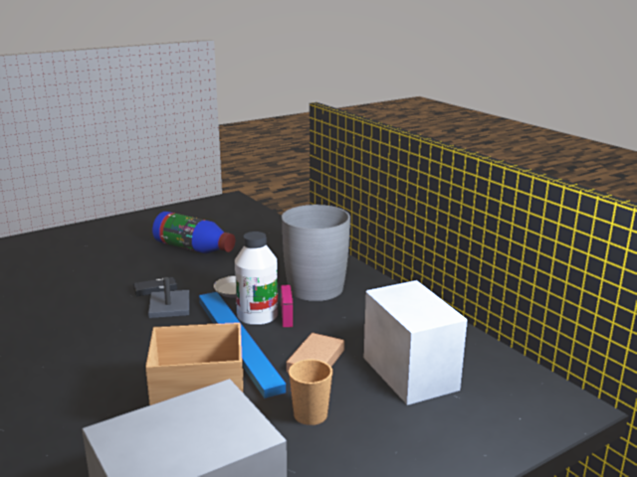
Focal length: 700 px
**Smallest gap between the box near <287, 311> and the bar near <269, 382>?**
5.6 centimeters

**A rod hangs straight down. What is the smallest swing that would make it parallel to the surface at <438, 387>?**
0°

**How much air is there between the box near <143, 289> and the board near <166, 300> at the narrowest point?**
0.9 centimeters

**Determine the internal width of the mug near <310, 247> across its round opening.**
9.5 centimeters

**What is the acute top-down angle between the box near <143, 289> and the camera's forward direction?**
68°

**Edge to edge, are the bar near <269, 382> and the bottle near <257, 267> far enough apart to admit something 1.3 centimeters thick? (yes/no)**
No

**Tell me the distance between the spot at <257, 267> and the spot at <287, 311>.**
7.3 centimeters

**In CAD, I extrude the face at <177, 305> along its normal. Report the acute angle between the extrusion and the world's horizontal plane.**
89°

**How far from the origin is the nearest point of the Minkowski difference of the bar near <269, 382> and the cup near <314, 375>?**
3.2 centimeters

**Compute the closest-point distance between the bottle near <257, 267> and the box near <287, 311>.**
0.6 centimeters

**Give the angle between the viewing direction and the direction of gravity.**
67°

